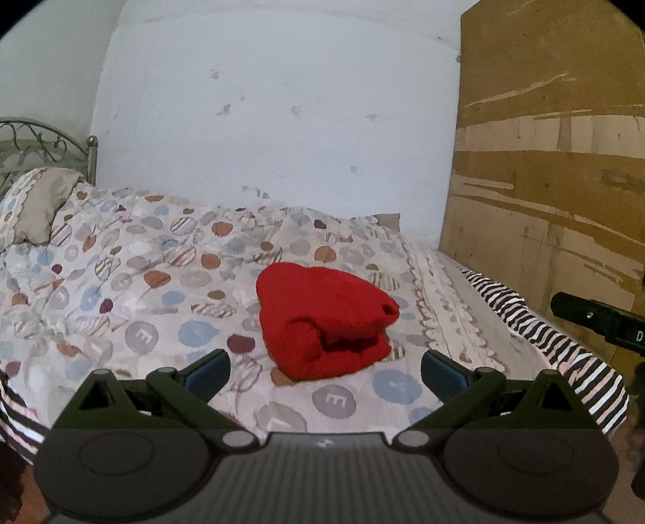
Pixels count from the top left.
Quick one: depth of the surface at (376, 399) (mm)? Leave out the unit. 371
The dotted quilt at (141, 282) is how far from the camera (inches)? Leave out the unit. 21.5
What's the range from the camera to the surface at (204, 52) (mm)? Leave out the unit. 1298
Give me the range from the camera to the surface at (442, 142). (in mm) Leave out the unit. 1599
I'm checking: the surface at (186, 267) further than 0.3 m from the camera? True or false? True
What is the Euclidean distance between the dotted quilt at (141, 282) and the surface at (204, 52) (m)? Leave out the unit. 1.598
